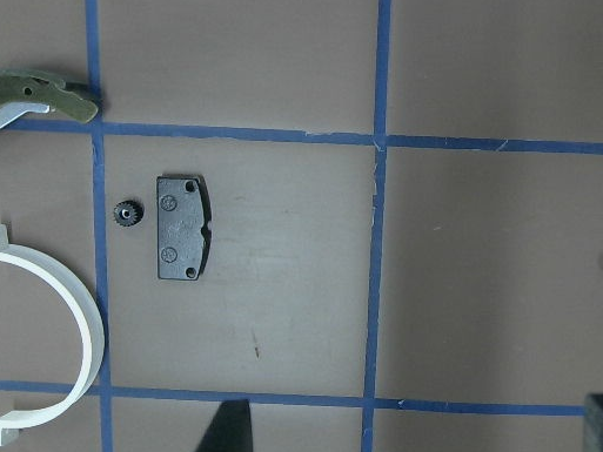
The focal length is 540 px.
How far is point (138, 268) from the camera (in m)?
0.480
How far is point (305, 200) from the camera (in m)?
0.469
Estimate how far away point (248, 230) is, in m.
0.474
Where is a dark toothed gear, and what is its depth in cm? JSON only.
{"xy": [128, 211], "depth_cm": 46.2}
